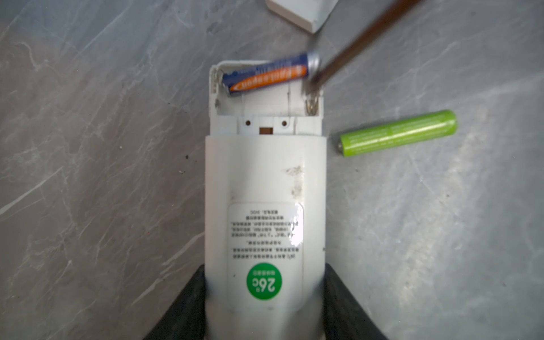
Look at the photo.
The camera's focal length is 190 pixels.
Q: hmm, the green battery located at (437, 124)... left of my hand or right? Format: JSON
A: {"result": "right"}
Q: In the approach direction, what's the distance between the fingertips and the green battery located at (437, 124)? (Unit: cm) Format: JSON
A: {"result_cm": 1.3}
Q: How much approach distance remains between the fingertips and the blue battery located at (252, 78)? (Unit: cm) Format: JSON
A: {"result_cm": 3.2}
